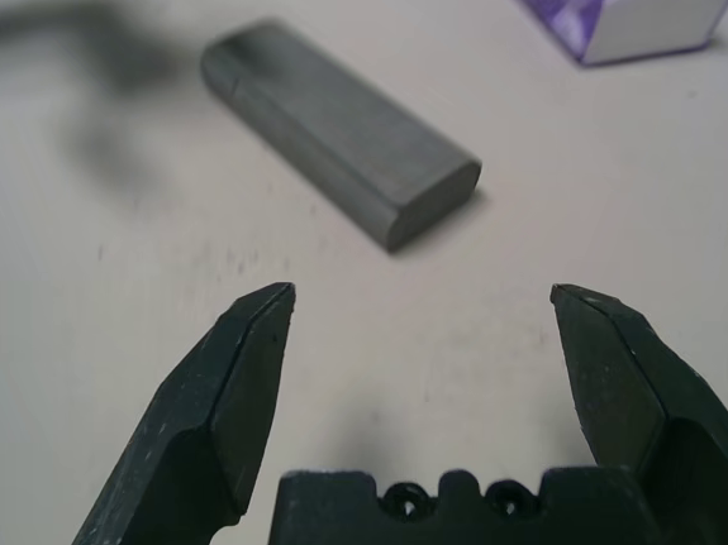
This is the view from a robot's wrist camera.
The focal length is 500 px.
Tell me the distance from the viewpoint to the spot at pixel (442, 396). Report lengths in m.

about 0.187 m

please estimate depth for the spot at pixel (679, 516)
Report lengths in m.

about 0.076 m

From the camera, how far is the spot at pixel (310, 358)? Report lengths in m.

about 0.193 m

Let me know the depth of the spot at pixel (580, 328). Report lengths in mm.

about 109 mm

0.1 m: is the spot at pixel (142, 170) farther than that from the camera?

yes

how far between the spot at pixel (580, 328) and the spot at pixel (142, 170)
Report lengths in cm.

about 21.9 cm

